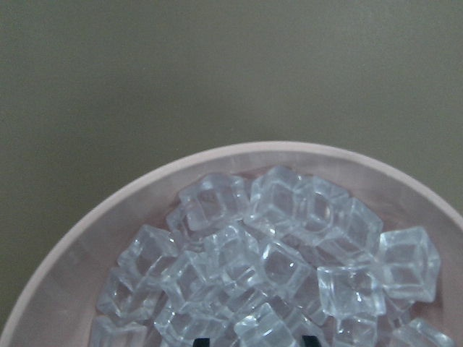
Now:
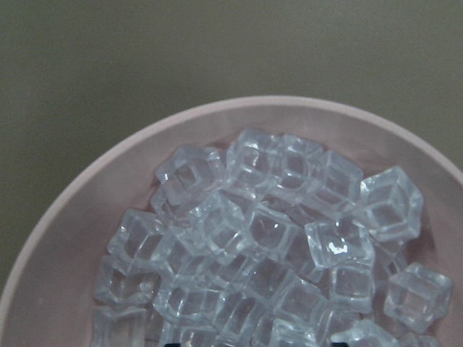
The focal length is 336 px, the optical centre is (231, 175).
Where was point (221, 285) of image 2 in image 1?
[226, 315]
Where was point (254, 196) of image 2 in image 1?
[272, 232]
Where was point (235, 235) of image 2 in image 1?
[248, 269]
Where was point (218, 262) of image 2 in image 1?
[227, 293]
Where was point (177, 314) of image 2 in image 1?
[180, 338]
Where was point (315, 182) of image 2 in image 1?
[337, 229]
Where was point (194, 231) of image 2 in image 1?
[208, 258]
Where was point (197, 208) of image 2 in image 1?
[214, 235]
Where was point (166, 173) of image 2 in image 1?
[188, 195]
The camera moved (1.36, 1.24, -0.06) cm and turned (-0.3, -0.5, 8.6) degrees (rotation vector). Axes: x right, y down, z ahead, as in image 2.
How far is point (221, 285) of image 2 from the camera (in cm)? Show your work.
Same point in image 1: (226, 315)
Lens distortion: small
With the camera's turn undone = (226, 315) rotated by (0.3, 0.5, -8.6) degrees = (250, 312)
Disparity in x = 250 − 221 = 29 px
Pixels from centre = 250 − 231 = 19 px
Depth = (focal length × move right − pixels from centre × move ahead) ÷ disparity = (336 × 1.36 − 19 × (-0.06)) ÷ 29 = (456.96 − (-1.14)) ÷ 29 = 458.1 ÷ 29 = 15.8 cm
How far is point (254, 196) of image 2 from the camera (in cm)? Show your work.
Same point in image 1: (272, 232)
Lens distortion: small
With the camera's turn undone = (272, 232) rotated by (0.3, 0.5, -8.6) degrees = (283, 223)
Disparity in x = 283 − 254 = 29 px
Pixels from centre = 283 − 231 = 52 px
Depth = (focal length × move right − pixels from centre × move ahead) ÷ disparity = (336 × 1.36 − 52 × (-0.06)) ÷ 29 = (456.96 − (-3.12)) ÷ 29 = 460.08 ÷ 29 = 15.9 cm
